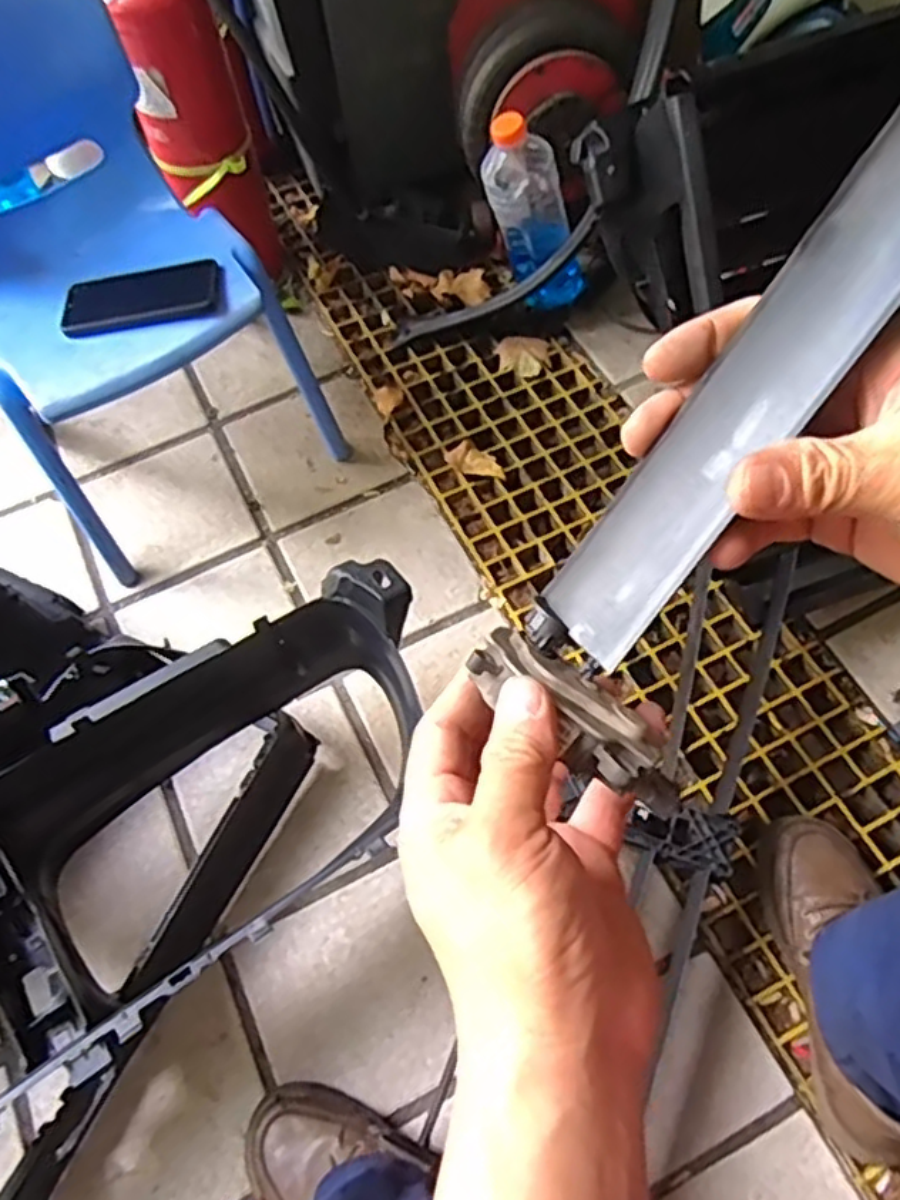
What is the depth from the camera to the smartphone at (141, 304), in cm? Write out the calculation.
Edge pixels: (61, 315), (222, 285)
Actual size across the line of sight: about 17.1 cm
Apparent size = sqrt((222 - 61)^2 + (315 - 285)^2) = 164 px
Focal length: about 850 px
Distance from the camera = focal length * actual size / apparent size = 850 * 17.1 / 164 = 88.6 cm
